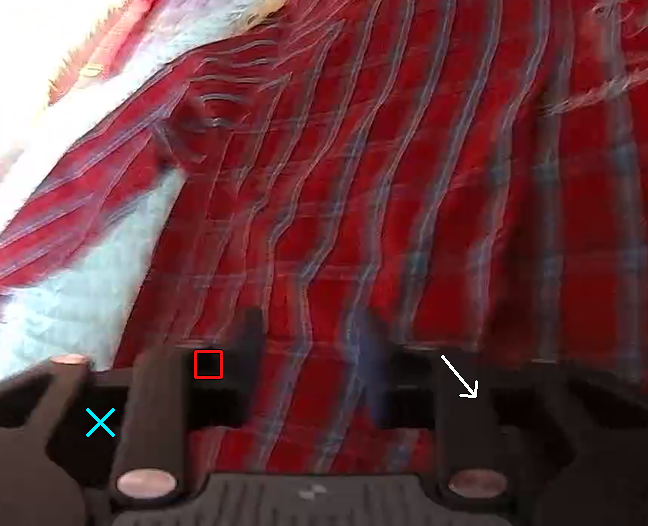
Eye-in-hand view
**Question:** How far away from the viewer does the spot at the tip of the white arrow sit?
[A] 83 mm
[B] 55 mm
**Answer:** A

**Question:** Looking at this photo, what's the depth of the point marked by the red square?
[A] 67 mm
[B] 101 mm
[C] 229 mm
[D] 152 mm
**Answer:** B

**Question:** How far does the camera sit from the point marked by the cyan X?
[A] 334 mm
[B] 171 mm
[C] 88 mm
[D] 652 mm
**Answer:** C

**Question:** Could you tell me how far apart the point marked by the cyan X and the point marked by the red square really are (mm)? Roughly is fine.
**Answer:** 23 mm.

